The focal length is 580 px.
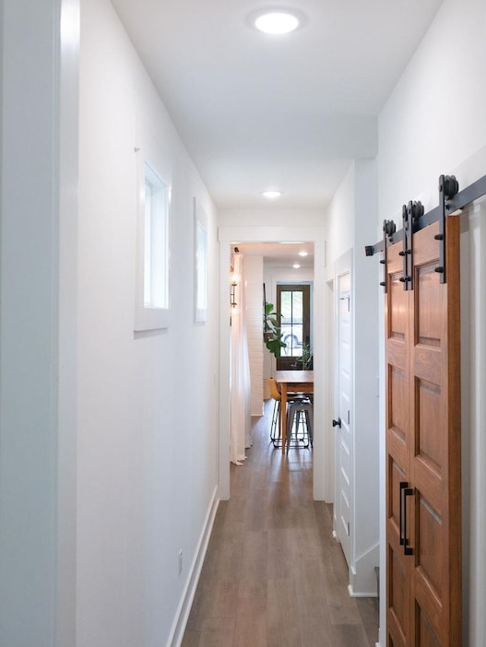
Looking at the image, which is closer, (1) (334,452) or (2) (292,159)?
(2) (292,159)

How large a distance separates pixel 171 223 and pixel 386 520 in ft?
5.29

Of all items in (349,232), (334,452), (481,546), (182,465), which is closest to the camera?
(481,546)

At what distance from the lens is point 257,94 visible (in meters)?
2.49

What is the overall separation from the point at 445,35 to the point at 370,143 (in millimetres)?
1461

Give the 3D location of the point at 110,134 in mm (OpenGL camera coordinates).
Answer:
(-378, 539, -1686)

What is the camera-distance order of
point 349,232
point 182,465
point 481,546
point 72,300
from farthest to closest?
point 349,232, point 182,465, point 481,546, point 72,300

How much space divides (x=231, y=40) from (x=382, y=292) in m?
1.25

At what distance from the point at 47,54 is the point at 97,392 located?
835mm

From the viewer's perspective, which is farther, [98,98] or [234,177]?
[234,177]

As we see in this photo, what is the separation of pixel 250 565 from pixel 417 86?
3.07m

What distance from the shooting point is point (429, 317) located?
165cm

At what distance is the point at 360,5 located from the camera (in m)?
1.77

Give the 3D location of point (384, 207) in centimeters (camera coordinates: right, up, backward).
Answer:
(61, 50, -255)

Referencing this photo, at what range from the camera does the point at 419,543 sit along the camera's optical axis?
68.8 inches

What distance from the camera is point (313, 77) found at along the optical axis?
91.2 inches

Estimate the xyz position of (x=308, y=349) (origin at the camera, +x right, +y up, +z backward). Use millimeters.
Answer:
(1260, -510, -11167)

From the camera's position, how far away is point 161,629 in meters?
2.43

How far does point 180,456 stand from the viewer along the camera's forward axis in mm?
3032

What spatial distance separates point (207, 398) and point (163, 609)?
2.07m

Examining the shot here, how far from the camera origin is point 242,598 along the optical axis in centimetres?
334

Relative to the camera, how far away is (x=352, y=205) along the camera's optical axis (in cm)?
359

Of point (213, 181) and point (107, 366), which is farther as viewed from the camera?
point (213, 181)
